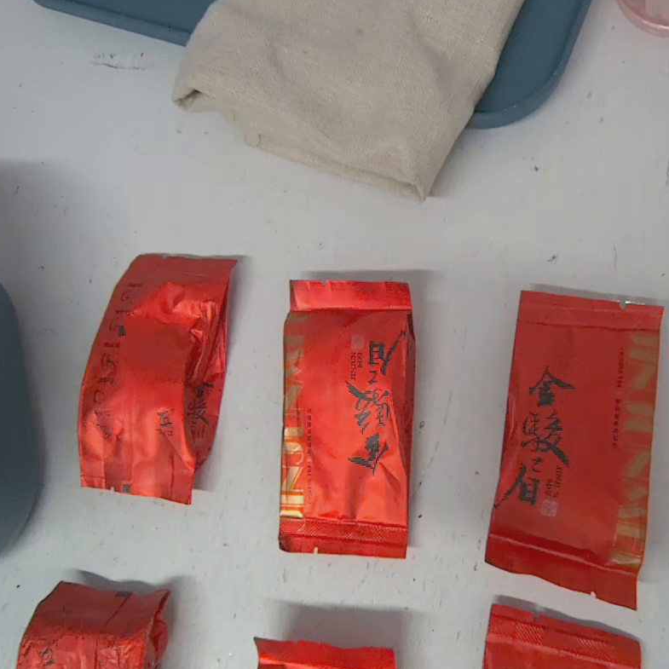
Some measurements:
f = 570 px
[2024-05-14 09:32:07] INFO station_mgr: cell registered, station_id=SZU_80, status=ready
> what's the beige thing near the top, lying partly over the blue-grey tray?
a folded cloth
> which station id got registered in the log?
SZU_80
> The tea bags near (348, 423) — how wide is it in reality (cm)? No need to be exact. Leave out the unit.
5
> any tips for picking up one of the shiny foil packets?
Grip it gently across the body so the thin foil doesn't tear and the contents don't get crushed.
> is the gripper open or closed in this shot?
can't tell, no clear view of the jaws
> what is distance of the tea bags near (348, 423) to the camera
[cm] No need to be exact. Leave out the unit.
23
